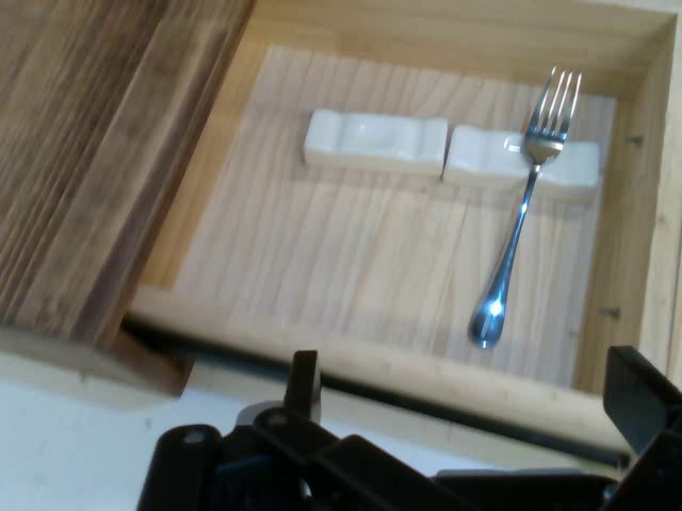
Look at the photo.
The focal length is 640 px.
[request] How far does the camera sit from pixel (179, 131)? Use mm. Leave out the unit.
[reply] 388
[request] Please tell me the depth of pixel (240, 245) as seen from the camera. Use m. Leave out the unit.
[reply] 0.476
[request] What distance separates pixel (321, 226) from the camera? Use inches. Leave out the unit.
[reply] 18.8
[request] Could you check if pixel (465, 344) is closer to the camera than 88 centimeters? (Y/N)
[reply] Y.
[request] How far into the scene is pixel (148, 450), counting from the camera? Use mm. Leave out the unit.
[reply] 443
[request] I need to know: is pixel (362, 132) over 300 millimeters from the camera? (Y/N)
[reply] Y.
